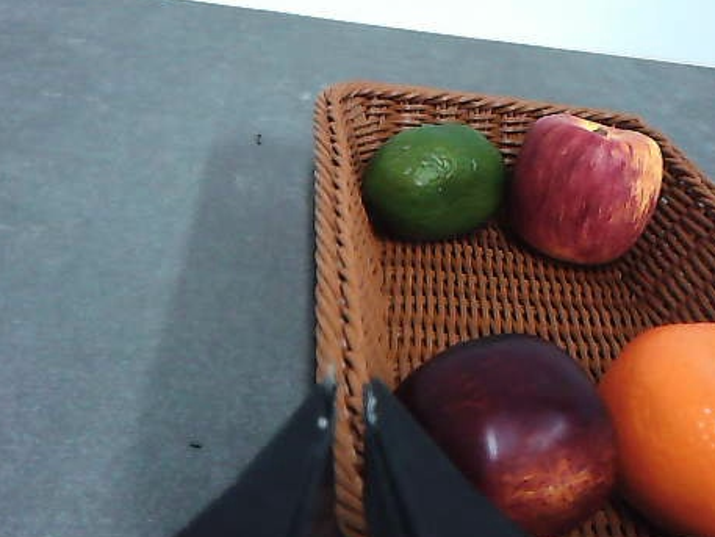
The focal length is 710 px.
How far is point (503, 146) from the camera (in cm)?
40.0
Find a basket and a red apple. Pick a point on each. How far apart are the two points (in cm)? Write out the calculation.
Basket: at (393, 299), depth ≈ 32.4 cm
Red apple: at (584, 187), depth ≈ 33.2 cm
Offset in the image plane ≈ 10.3 cm
Depth offset = 33.2 - 32.4 = 0.8 cm
Straight-line distance = √(offset in the image plane² + depth offset²) = √(10.3² + 0.8²) = 10.3 cm
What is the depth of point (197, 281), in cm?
33.4
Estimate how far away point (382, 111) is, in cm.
40.1
